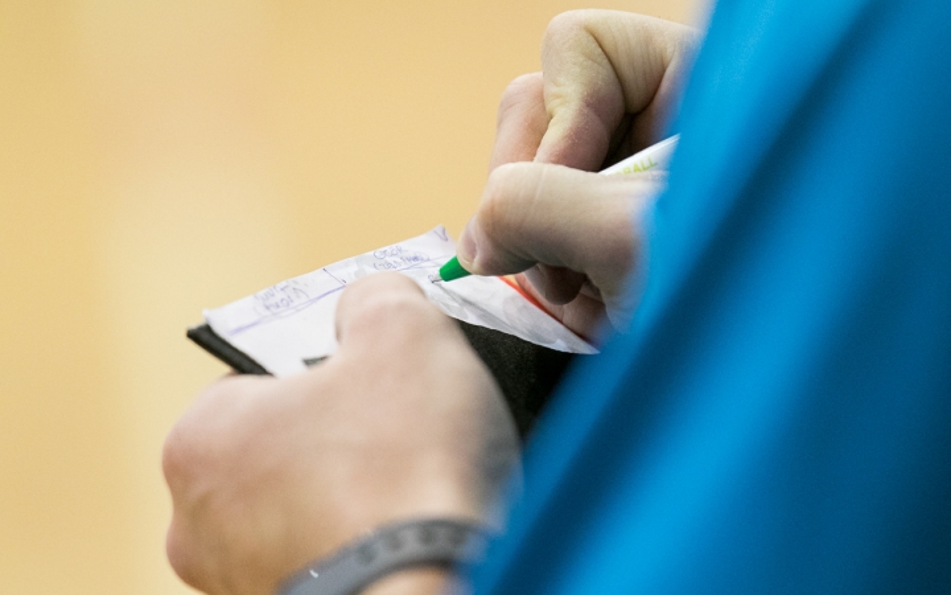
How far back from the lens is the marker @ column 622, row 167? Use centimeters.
33.8
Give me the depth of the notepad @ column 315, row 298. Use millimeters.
351
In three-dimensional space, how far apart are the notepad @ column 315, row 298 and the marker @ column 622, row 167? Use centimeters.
8.9
